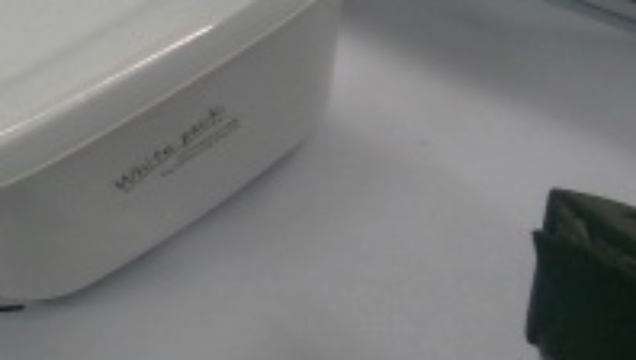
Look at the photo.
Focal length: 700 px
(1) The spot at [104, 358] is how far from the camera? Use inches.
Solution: About 5.8 in from the camera.
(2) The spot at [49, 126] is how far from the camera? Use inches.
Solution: About 4.4 in from the camera.
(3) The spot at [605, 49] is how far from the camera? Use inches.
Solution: About 7.9 in from the camera.
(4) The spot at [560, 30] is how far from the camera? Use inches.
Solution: About 8.0 in from the camera.
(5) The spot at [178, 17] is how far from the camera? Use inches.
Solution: About 4.8 in from the camera.
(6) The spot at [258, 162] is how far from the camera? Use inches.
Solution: About 6.5 in from the camera.
